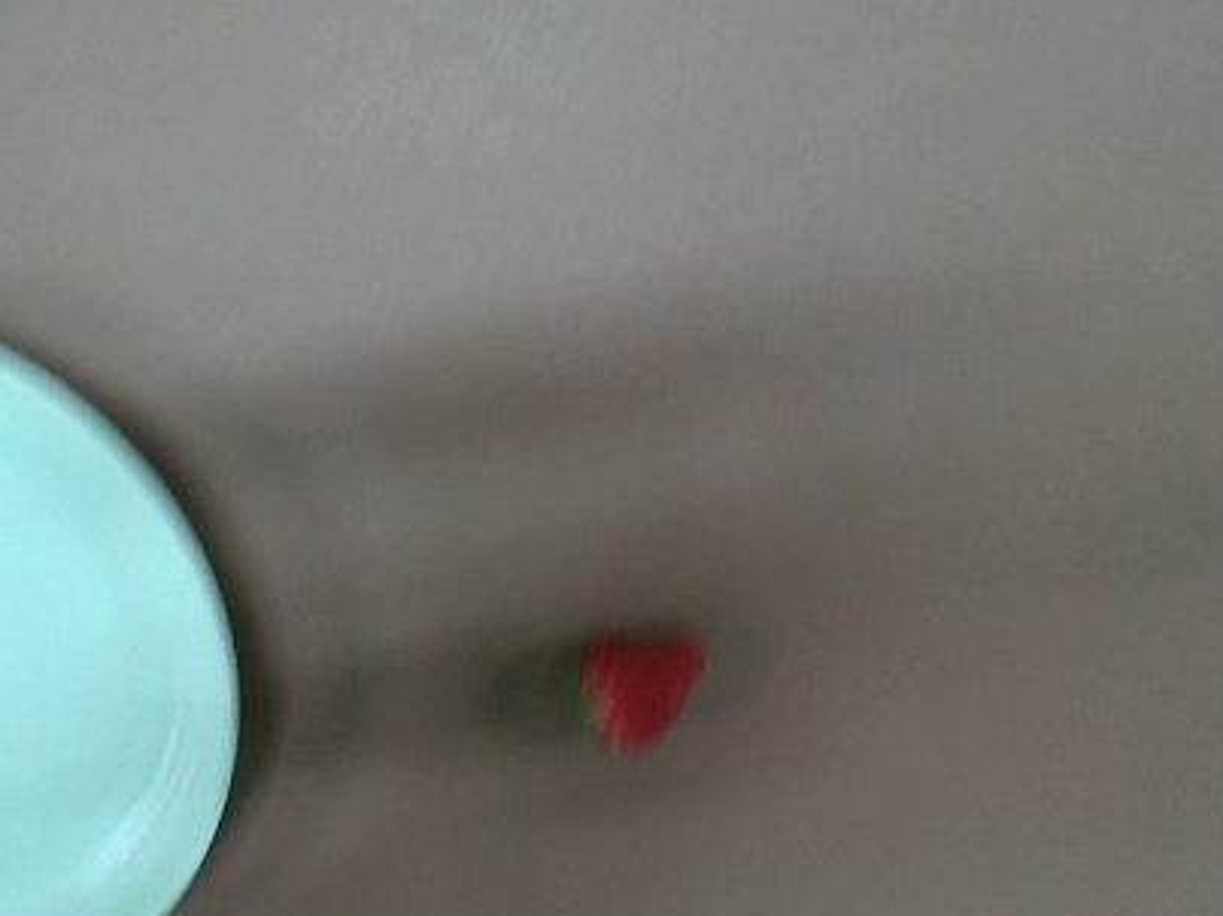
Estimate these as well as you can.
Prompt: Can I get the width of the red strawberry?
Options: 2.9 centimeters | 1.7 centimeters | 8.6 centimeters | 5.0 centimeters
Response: 2.9 centimeters

